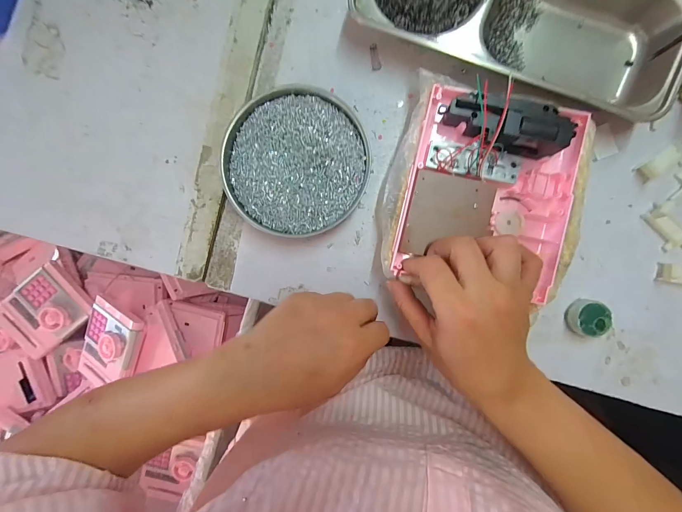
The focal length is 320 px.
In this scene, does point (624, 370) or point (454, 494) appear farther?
point (624, 370)

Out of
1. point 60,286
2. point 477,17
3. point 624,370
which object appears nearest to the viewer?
point 477,17

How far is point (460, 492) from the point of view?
20.2 centimetres

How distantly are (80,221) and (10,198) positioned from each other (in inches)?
2.82

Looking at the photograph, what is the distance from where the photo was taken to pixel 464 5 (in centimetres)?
27.1

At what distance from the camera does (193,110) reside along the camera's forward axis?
314 mm

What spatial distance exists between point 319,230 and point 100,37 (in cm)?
29.3

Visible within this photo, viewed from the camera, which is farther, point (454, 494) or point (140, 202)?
point (140, 202)

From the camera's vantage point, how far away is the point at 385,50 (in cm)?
30.7

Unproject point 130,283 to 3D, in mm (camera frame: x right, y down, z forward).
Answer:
(-432, 56, 657)

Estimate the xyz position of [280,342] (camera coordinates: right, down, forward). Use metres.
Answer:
(-0.044, 0.063, 0.233)

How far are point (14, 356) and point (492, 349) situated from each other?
882 mm

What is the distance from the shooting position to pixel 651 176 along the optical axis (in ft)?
0.974

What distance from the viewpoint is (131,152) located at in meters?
0.319

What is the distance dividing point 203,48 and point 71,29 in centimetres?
14.2

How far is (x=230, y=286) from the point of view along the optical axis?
325mm

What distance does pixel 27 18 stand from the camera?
32.1 centimetres

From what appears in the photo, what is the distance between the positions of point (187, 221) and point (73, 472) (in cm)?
21.0

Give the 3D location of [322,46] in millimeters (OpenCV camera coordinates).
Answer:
(-19, -206, 315)

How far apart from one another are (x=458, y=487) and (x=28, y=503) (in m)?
0.267

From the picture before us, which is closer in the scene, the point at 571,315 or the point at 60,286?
the point at 571,315

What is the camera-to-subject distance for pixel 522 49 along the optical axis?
297mm

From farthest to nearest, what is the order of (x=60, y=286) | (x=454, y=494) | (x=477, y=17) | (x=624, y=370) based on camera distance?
1. (x=60, y=286)
2. (x=624, y=370)
3. (x=477, y=17)
4. (x=454, y=494)
